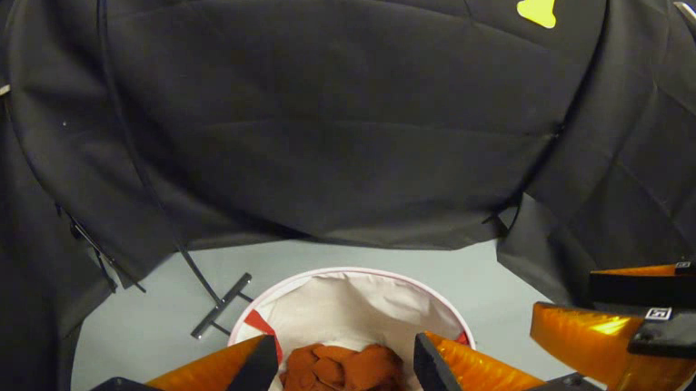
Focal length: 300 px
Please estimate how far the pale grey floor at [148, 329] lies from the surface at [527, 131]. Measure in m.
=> ~1.372 meters.
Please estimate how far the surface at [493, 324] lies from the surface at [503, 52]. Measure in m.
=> ~0.836 meters.
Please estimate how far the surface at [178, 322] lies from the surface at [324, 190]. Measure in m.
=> ~0.688 meters.
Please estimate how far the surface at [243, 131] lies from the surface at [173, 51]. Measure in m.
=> ~0.257 meters.
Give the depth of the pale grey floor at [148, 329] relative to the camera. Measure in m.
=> ~0.702 meters.
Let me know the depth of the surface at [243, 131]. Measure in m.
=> ~0.581 meters.
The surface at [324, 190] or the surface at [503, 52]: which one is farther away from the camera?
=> The surface at [324, 190].
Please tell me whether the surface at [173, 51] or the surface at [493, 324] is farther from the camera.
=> The surface at [493, 324].
